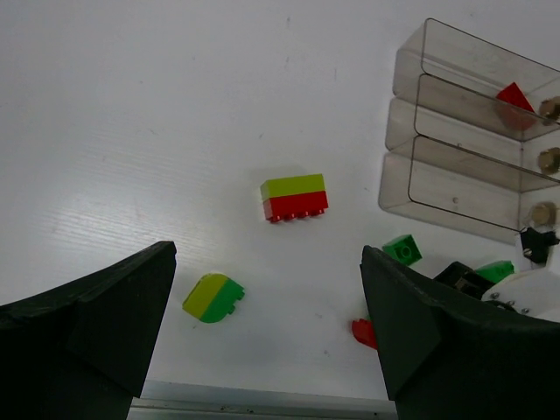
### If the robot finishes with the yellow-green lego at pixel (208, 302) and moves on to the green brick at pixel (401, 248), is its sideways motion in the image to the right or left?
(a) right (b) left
a

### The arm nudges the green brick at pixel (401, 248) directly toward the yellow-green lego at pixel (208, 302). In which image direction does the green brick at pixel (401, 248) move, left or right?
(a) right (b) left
b

